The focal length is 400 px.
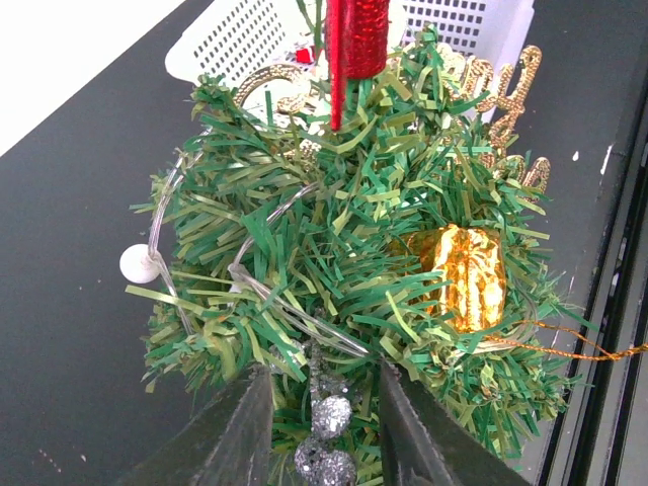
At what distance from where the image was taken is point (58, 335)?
39.1 cm

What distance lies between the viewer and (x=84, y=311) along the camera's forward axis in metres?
0.40

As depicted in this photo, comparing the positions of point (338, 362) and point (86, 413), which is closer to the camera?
point (338, 362)

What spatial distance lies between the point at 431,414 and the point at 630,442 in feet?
1.09

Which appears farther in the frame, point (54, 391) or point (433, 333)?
point (54, 391)

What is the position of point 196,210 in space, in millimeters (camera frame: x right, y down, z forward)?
(-45, -12, 137)

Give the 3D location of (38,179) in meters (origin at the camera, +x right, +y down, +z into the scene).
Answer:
(-0.368, -0.084, 0.505)

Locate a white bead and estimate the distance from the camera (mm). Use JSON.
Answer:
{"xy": [139, 263], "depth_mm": 152}

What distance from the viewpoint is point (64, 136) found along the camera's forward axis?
54.2 centimetres

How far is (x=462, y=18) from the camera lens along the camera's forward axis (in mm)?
480

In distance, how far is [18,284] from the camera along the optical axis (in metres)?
0.43

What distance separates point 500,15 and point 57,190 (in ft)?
1.88

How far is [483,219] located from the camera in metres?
0.13

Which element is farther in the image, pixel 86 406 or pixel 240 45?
pixel 240 45

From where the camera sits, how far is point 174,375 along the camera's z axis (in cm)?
35.8

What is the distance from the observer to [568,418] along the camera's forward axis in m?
0.31

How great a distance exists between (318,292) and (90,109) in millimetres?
605

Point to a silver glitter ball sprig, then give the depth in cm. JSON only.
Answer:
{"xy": [331, 417], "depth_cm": 9.4}

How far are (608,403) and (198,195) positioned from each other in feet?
1.14
